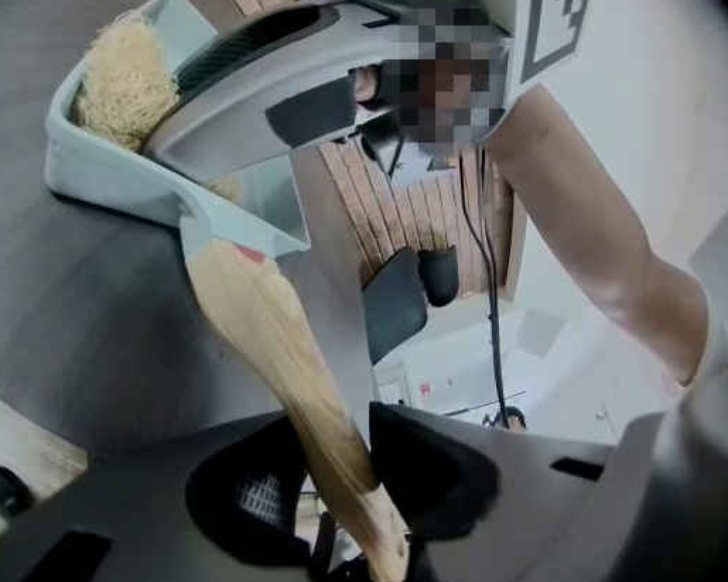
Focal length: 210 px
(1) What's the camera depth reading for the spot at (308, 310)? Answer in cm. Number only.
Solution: 20.5
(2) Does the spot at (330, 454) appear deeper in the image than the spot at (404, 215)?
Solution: No.
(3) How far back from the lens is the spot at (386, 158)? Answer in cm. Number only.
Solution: 11.3
